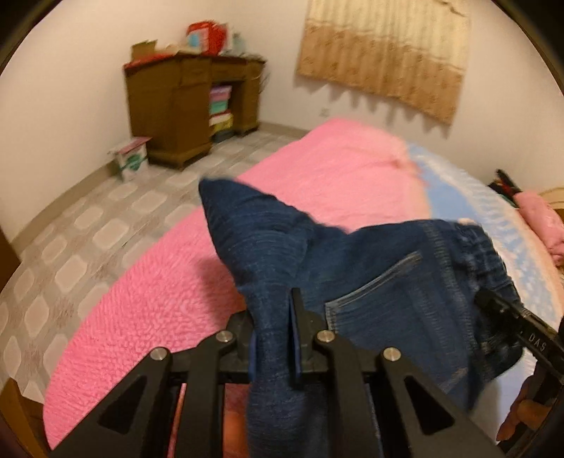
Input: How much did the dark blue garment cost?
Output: I can't tell its price from the photo.
Input: Report the depth value at the bed at <169, 288>. Use centimetres.
Output: Approx. 17.3 cm
Input: How far into the scene is the point at <370, 282>, counting from the camera (centimetres)?
Output: Approx. 17.9 cm
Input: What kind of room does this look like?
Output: A bedroom
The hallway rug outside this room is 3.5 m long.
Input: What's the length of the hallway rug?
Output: 3.5 m
Input: distance camera the surface at <240, 228>
Use centimetres.
Output: Approx. 15.3 cm
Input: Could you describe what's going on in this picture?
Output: A gripper holds a piece of dark blue clothing over a bed with a pink and light blue cover, with a wooden desk and a curtain in the background.
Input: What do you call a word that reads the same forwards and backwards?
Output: It's called a palindrome.
